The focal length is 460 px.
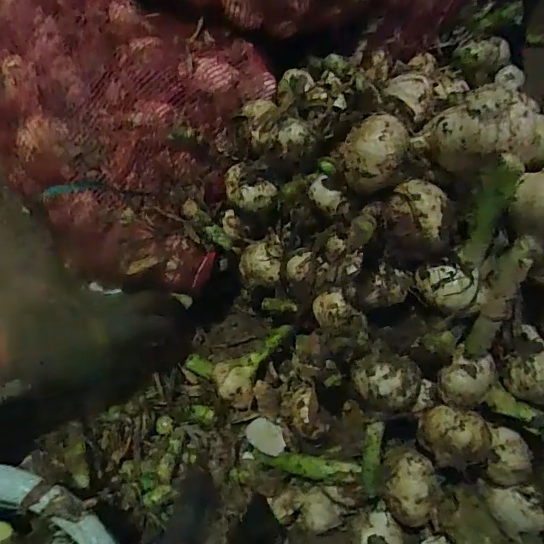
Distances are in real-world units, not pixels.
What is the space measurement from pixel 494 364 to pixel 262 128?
29.8 centimetres

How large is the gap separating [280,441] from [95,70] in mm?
437

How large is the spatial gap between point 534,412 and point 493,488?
0.10 meters

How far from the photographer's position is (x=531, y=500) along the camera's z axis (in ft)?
1.30

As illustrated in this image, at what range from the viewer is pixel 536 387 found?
346 millimetres

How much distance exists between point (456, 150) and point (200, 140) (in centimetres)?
26.7

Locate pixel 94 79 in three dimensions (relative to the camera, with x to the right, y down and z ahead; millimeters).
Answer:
(-191, -207, 495)

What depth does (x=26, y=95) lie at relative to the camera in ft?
1.58

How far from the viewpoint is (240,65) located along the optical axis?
496 mm

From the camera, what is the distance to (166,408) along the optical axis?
0.48m

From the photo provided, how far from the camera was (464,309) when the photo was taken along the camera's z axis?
33.4 centimetres

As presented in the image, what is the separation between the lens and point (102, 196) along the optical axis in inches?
18.26

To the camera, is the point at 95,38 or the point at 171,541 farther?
the point at 95,38

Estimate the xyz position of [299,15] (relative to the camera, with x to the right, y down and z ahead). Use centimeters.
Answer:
(3.0, -27.9, 49.8)

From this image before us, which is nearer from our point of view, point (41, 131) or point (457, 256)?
point (457, 256)

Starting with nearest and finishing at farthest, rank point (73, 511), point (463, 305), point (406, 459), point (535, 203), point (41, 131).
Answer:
point (535, 203) < point (463, 305) < point (73, 511) < point (406, 459) < point (41, 131)

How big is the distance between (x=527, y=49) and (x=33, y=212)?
0.90 meters

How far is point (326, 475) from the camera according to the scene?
1.456ft

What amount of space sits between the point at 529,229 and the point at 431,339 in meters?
0.11

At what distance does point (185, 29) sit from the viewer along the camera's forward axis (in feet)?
1.70

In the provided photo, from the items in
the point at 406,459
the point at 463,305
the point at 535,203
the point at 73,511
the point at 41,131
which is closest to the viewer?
the point at 535,203

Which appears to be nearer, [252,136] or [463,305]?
[463,305]

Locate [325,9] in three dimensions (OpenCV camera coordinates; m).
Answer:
(0.060, -0.289, 0.504)
